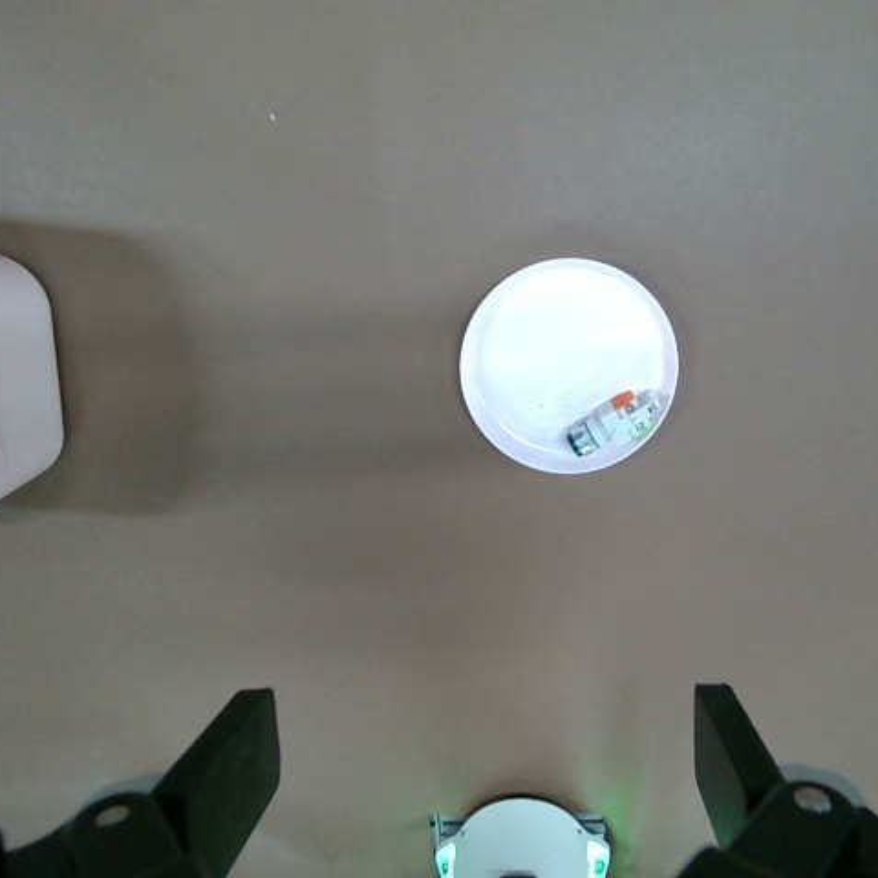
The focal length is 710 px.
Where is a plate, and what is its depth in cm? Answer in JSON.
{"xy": [567, 337], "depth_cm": 60.4}
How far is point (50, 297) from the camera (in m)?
0.603
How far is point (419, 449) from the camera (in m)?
0.639
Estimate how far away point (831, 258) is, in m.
0.585
